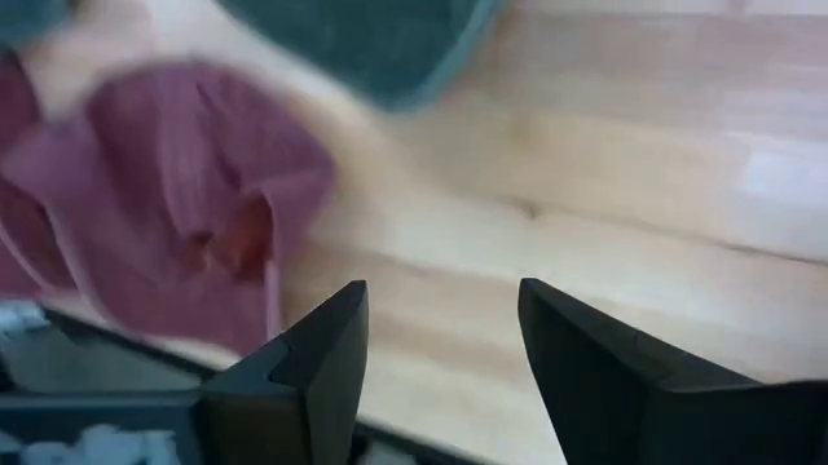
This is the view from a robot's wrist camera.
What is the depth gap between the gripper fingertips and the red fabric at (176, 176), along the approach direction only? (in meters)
Approx. 0.155 meters.

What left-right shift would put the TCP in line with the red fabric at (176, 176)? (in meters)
Left by 0.155 meters.

